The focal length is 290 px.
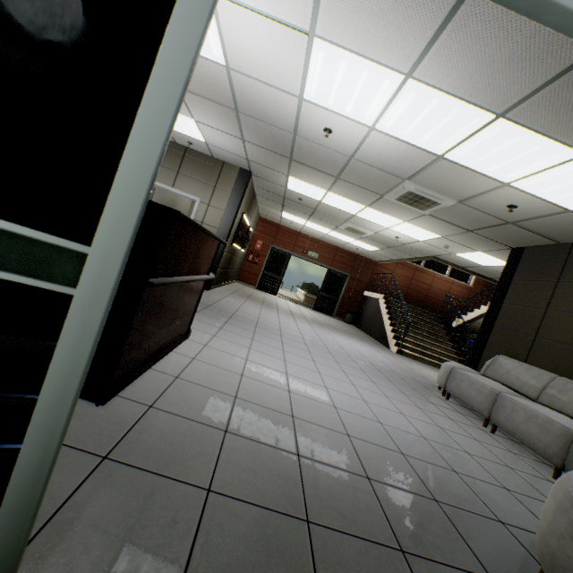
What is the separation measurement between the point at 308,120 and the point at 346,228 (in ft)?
18.3

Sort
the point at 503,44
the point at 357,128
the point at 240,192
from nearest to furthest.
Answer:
the point at 503,44 → the point at 357,128 → the point at 240,192

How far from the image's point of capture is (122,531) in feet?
3.40

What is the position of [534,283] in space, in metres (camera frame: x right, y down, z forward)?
(4.55, -0.06, 5.25)

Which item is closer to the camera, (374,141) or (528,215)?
(374,141)

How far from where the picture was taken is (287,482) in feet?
5.24

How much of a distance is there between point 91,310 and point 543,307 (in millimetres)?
6463

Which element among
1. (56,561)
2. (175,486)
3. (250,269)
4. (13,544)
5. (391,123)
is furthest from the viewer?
(250,269)

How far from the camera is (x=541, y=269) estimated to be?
17.1 feet

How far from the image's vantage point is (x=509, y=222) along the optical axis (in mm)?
4977

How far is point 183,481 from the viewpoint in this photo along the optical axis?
53.0 inches

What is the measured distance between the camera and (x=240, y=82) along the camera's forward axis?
3.85 meters

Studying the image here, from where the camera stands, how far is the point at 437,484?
2.15 metres

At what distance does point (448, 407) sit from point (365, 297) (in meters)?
9.40

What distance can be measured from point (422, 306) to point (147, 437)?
14.7 meters

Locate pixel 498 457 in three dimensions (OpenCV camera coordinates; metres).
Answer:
(2.36, 1.91, 3.20)

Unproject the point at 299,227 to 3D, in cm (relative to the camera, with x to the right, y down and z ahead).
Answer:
(57, -260, 1268)

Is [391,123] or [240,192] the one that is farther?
[240,192]

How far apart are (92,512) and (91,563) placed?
187mm

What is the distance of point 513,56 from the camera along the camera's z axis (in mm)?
2232

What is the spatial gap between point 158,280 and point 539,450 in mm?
4570

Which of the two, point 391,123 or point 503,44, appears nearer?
point 503,44

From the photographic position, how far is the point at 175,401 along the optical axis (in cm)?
197
